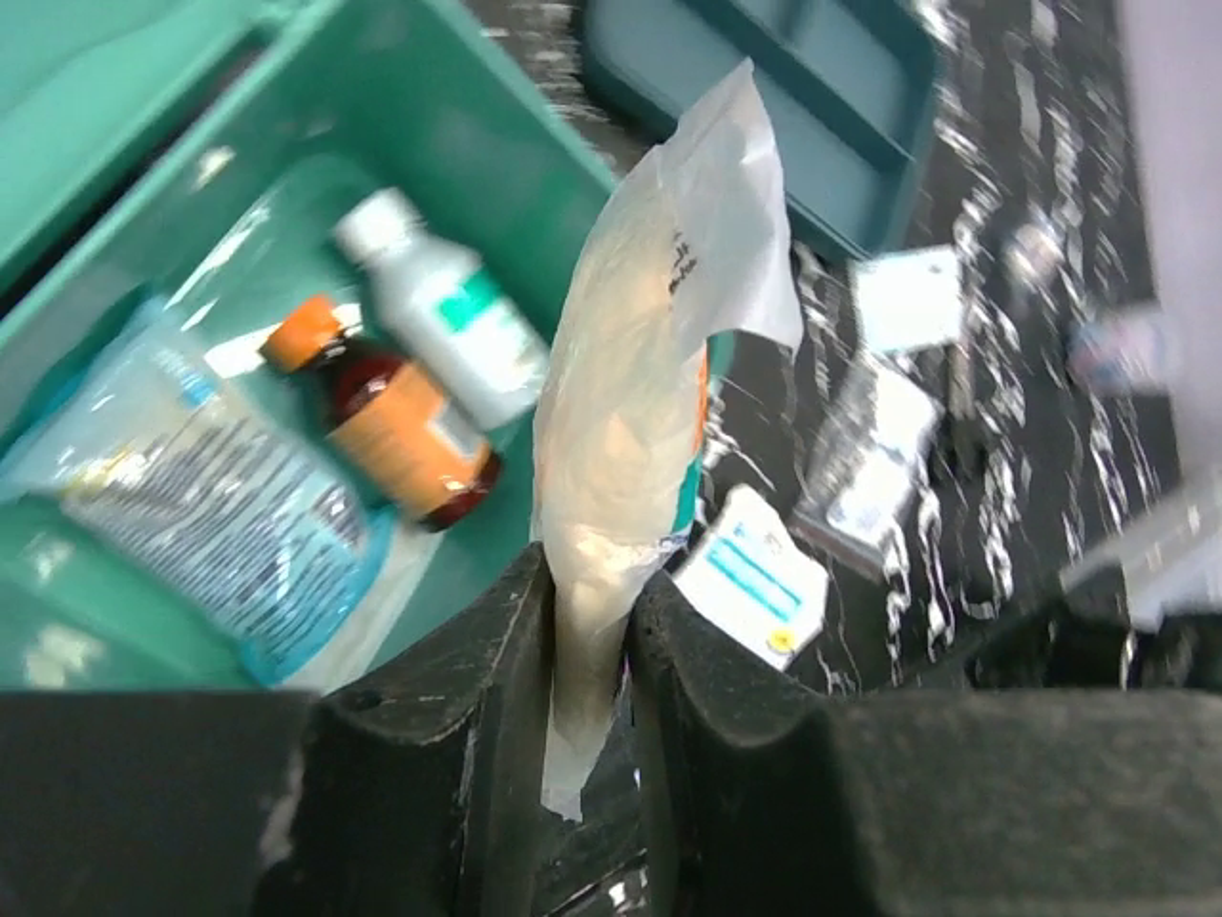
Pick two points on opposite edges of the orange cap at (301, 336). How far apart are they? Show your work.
Physical span ≈ 3.1 cm
Edge pixels: (276, 362), (334, 304)
Apparent span = √((334 − 276)² + (362 − 304)²) = 82 px
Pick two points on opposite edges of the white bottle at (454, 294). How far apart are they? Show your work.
Physical span ≈ 4.5 cm
Edge pixels: (403, 344), (484, 266)
Apparent span = √((484 − 403)² + (344 − 266)²) = 112 px
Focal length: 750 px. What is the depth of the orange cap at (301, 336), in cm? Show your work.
Depth = focal length × physical span ÷ apparent span = 750 × 3.1 ÷ 82 = 28.4 cm
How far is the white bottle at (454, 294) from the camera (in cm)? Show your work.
Depth = focal length × physical span ÷ apparent span = 750 × 4.5 ÷ 112 = 30.1 cm
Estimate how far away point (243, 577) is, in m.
0.27
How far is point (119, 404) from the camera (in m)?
0.25
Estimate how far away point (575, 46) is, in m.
0.36
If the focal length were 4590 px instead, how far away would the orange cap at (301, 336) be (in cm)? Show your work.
Depth = focal length × physical span ÷ apparent span = 4590 × 3.1 ÷ 82 = 173.5 cm
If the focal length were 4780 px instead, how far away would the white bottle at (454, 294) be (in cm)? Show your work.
Depth = focal length × physical span ÷ apparent span = 4780 × 4.5 ÷ 112 = 192.1 cm
